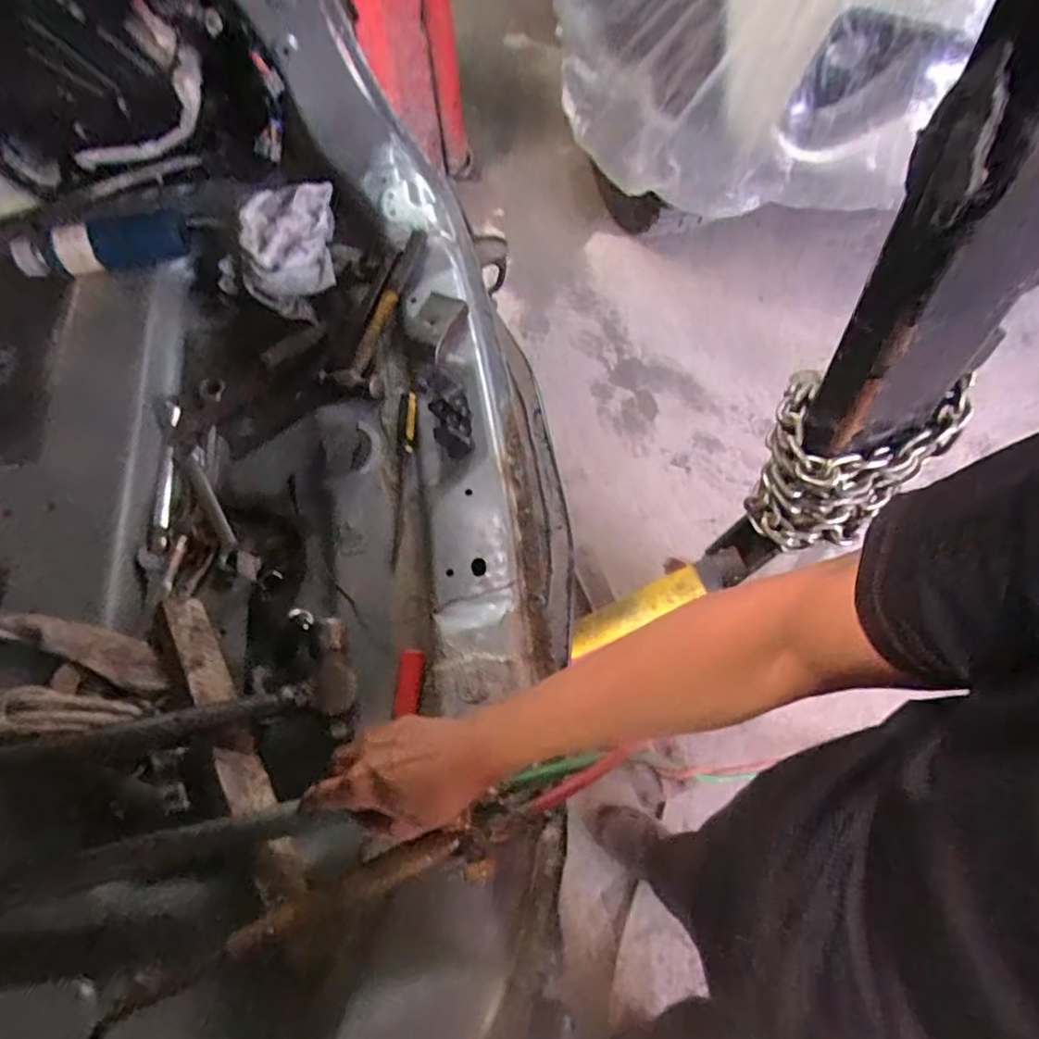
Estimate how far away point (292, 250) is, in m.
0.82
